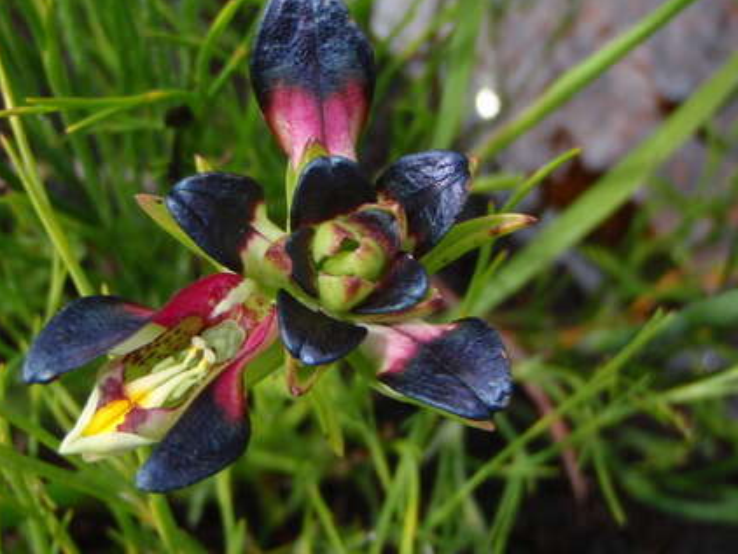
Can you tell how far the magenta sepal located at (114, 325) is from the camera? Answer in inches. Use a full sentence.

The magenta sepal located at (114, 325) has a depth from the camera of 6.0 inches.

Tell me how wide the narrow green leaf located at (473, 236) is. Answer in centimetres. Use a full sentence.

The width of the narrow green leaf located at (473, 236) is 0.3 centimetres.

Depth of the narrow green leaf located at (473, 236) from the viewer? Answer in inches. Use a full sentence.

From the viewpoint of this photo, the narrow green leaf located at (473, 236) is 6.4 inches away.

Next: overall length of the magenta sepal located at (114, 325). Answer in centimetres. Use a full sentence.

Measured along its longest side, the magenta sepal located at (114, 325) is about 2.4 centimetres.

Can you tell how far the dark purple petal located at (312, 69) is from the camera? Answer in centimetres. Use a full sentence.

Looking through the camera, the dark purple petal located at (312, 69) is about 16.7 centimetres away.

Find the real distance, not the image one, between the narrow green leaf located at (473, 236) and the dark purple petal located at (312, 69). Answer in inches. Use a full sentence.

The vector from the narrow green leaf located at (473, 236) to the dark purple petal located at (312, 69) has a length of 1.1 inches.

